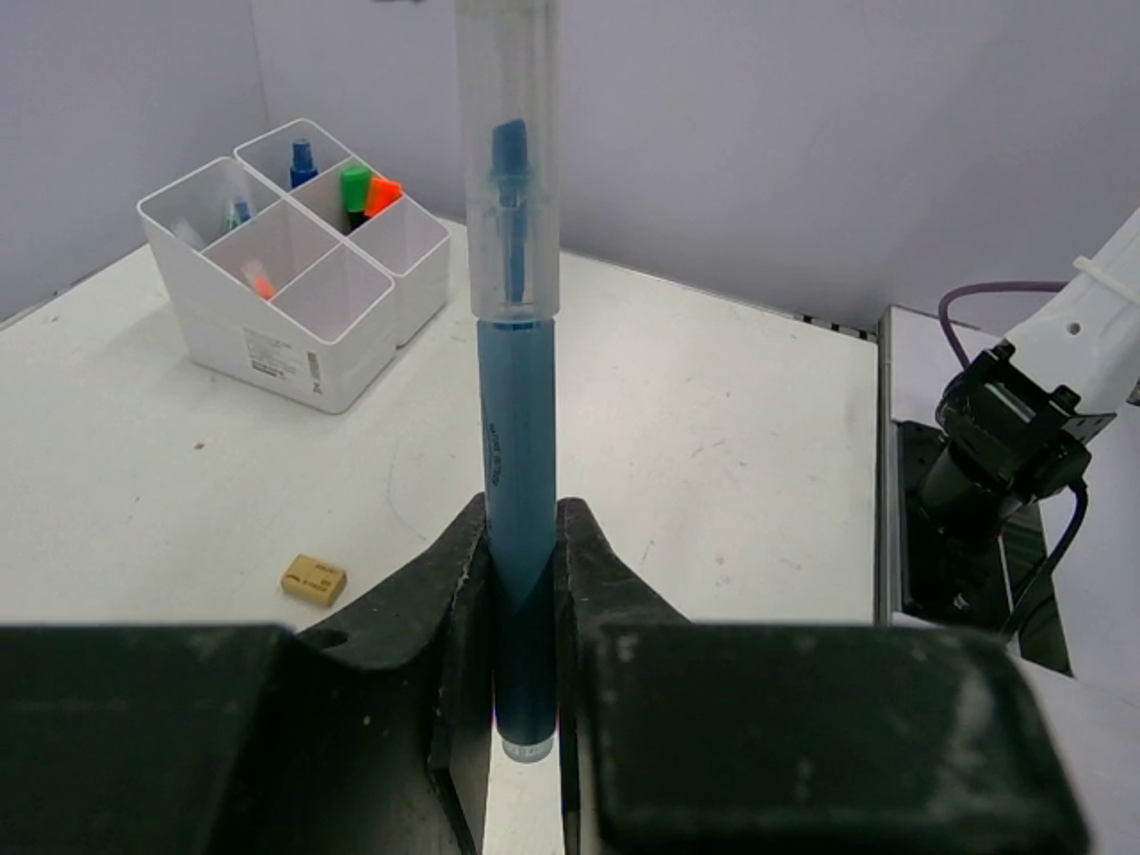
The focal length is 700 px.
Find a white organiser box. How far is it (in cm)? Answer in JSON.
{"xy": [358, 293], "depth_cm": 56.1}
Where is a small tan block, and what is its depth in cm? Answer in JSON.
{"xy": [310, 579], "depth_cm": 42.1}
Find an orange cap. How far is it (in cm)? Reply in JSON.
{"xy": [385, 191], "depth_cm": 59.9}
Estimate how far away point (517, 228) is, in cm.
9.1
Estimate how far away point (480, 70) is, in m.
0.08
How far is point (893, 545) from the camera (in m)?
0.51
